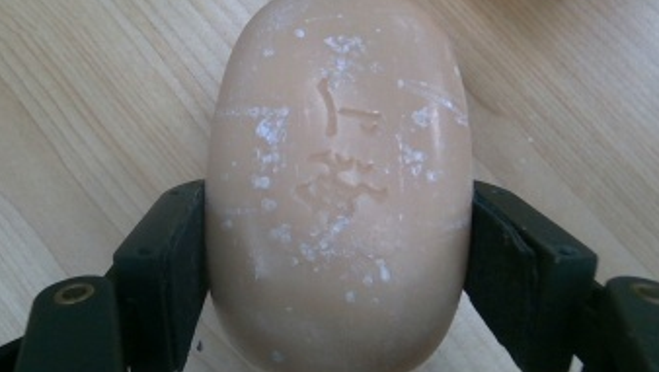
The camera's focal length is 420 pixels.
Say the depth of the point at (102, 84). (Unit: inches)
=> Approx. 5.3 in
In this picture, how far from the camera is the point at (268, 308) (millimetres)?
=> Approx. 75 mm
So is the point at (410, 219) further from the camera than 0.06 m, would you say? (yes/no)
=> Yes
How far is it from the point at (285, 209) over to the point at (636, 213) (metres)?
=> Approx. 0.126 m
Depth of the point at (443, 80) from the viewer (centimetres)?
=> Approx. 8.0 cm
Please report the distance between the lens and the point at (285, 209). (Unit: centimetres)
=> Approx. 7.4 cm
